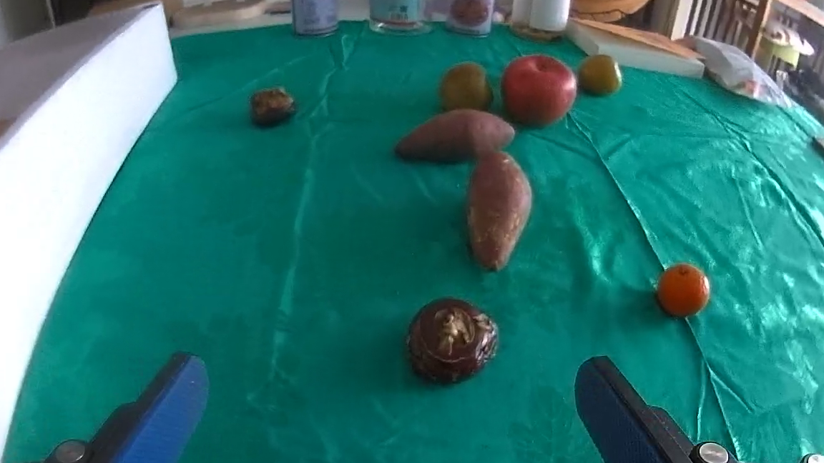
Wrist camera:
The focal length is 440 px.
Give me the direct distance from the sweet potato @ (500, 195) to the red apple @ (539, 88). A rough figure will do.
150 mm
From the camera's point of view, which is nearer: the red apple @ (539, 88) or the sweet potato @ (500, 195)?
The sweet potato, I think.
How wide does the dark wrinkled fruit @ (452, 337) measure? A rough figure will do.
42 mm or so.
